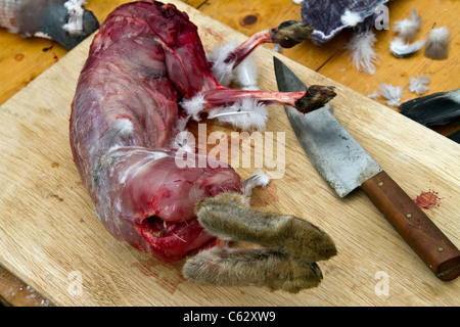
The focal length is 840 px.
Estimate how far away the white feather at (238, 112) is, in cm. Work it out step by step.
Endpoints: (210, 112), (263, 129)
Physical size ≈ 5.0 cm
Size in the image = √((263 − 210)² + (129 − 112)²) = 56 px
Depth = focal length × physical size ÷ size in the image = 840 × 5.0 ÷ 56 = 75.0 cm
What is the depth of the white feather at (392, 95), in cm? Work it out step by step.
Endpoints: (379, 91), (403, 91)
Physical size ≈ 2.3 cm
Size in the image = 403 − 379 = 24 px
Depth = focal length × physical size ÷ size in the image = 840 × 2.3 ÷ 24 = 80.5 cm
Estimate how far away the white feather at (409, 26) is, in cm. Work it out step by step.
Endpoints: (397, 35), (420, 16)
Physical size ≈ 3.1 cm
Size in the image = √((420 − 397)² + (35 − 16)²) = 30 px
Depth = focal length × physical size ÷ size in the image = 840 × 3.1 ÷ 30 = 86.8 cm
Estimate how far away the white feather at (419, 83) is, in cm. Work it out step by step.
Endpoints: (408, 83), (429, 83)
Physical size ≈ 2.0 cm
Size in the image = 429 − 408 = 21 px
Depth = focal length × physical size ÷ size in the image = 840 × 2.0 ÷ 21 = 80.0 cm
